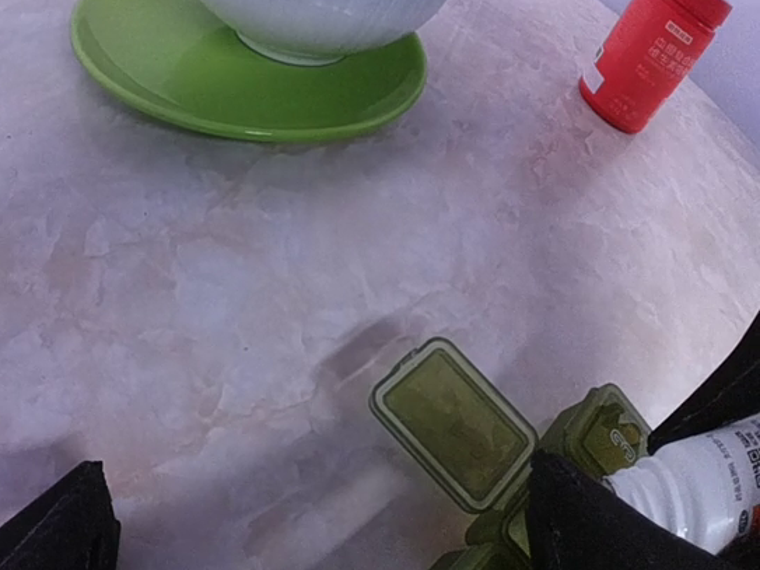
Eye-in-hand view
**Suppose the lens faces south horizontally: is the green plate seen at (149, 41) more to the east or west of the image centre?**
East

**Suppose a person claims the small white bottle seen at (696, 486) is farther from the lens than the red cylindrical bottle seen at (673, 14). Is that person wrong or right?**
Wrong

**Suppose a lens blur is added that grows stronger with distance from the camera. Which of the red cylindrical bottle seen at (673, 14) or the small white bottle seen at (696, 486) would be less blurred?**
The small white bottle

**If a vertical line through the gripper splits the frame and I delete the piece lacking the red cylindrical bottle seen at (673, 14), is it the left or right piece that gets deleted?**
Left

**Counting everything to the gripper's right as seen by the camera, is the small white bottle seen at (696, 486) one of the things counted?**
Yes

**If this photo were flipped left-to-right, on which side would the green plate seen at (149, 41) appear, left or right?**
Right

